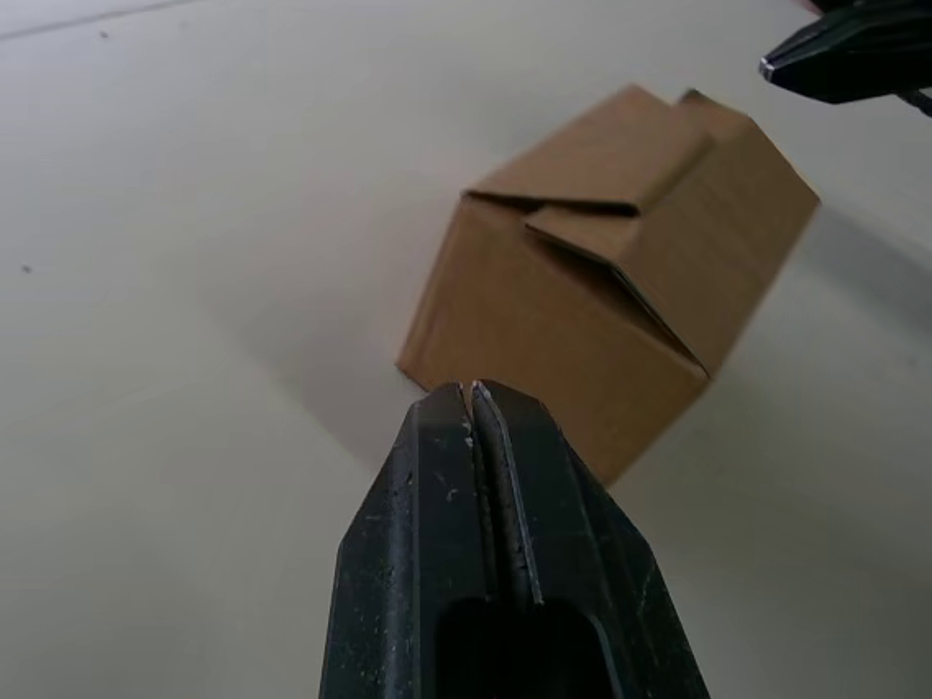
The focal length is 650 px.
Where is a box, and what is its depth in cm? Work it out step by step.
Position in the image: (606, 266)
Opposite edges: (474, 185), (734, 341)
Size in pixels = √((734 - 474)² + (341 - 185)²) = 303 px
True size ≈ 7.1 cm
Distance = focal length · true size / size in pixels = 650 · 7.1 / 303 = 15.2 cm
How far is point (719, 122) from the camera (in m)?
0.190
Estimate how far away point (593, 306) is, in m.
0.143
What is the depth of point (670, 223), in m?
0.152
